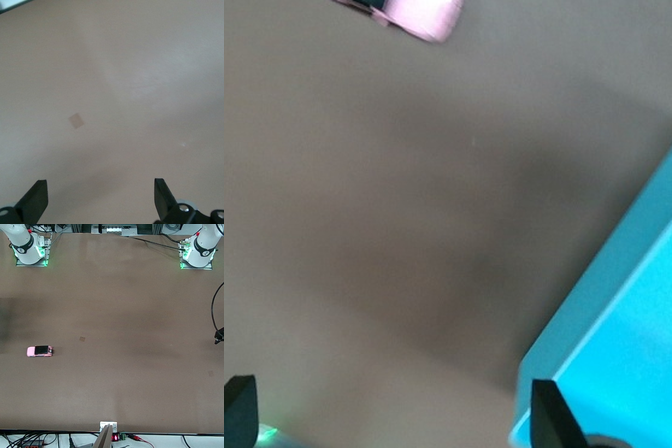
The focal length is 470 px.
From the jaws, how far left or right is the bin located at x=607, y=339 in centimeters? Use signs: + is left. -19.8
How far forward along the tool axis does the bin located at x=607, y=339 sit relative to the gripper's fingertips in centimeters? 30.5
